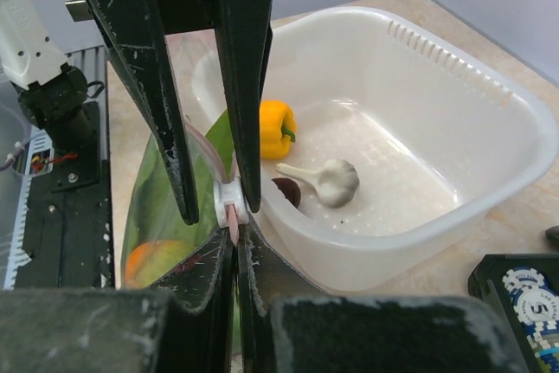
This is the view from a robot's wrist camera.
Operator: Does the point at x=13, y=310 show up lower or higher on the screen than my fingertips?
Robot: Lower
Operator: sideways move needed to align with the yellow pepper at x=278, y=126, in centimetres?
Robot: right by 4.6
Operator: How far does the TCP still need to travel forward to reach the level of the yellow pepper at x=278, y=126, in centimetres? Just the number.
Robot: 28.0
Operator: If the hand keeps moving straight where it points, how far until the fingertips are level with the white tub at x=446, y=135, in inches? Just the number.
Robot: 9.7
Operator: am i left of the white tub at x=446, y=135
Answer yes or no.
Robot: Yes
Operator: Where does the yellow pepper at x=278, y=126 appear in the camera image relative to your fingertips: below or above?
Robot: Above
